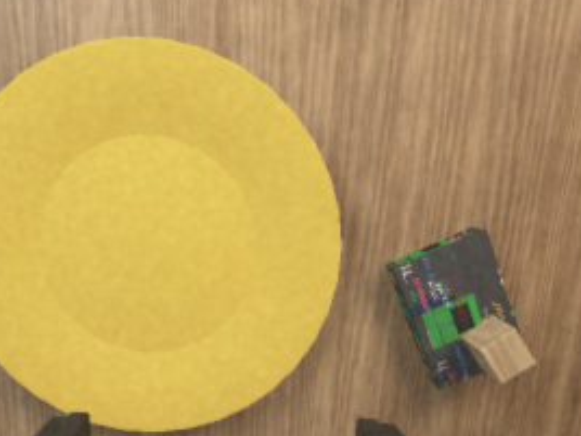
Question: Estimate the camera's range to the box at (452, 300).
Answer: Approximately 39.2 cm.

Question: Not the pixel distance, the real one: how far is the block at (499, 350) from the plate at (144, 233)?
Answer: Approximately 25.1 cm.

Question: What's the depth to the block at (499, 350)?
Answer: Approximately 36.5 cm.

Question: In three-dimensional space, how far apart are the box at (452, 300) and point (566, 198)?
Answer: Approximately 10.9 cm.

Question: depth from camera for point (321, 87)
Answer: Approximately 39.2 cm.

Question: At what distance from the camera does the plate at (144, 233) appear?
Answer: Approximately 38.2 cm.

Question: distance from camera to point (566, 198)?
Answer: Approximately 41.9 cm.

